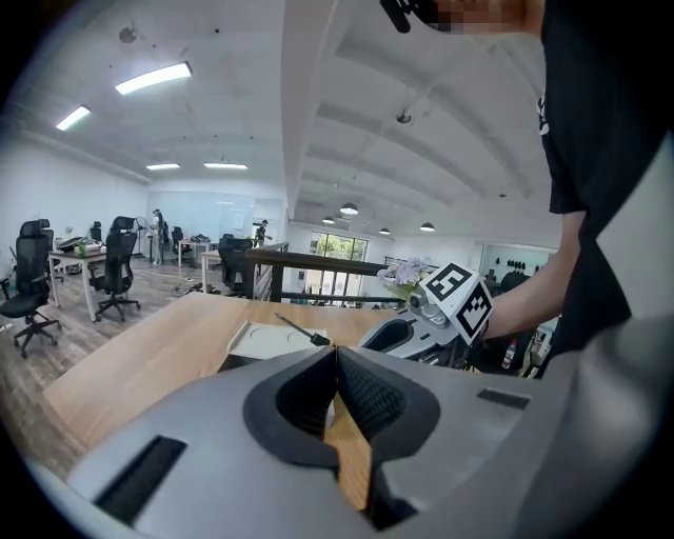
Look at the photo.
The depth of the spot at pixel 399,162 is 335 cm.
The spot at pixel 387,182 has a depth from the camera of 422 cm.
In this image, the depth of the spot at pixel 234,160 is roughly 359 cm.
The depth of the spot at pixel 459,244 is 519 cm.
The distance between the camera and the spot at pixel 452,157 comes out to 268 cm.
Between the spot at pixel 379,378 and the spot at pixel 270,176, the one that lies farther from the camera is the spot at pixel 270,176.
